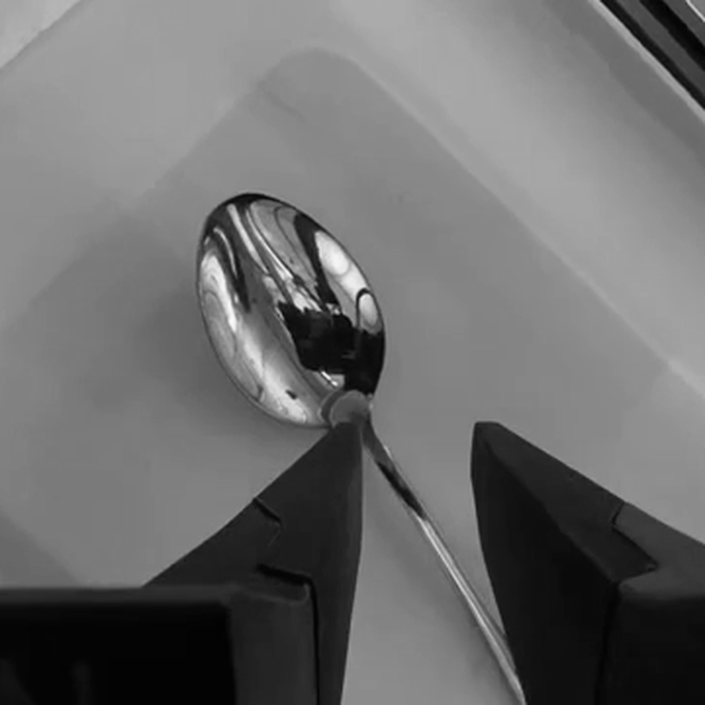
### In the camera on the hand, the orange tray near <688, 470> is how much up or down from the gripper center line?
Down by 0.050 m.

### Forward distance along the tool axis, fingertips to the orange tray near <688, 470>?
0.078 m.

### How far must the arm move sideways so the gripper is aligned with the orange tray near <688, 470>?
Right by 0.089 m.

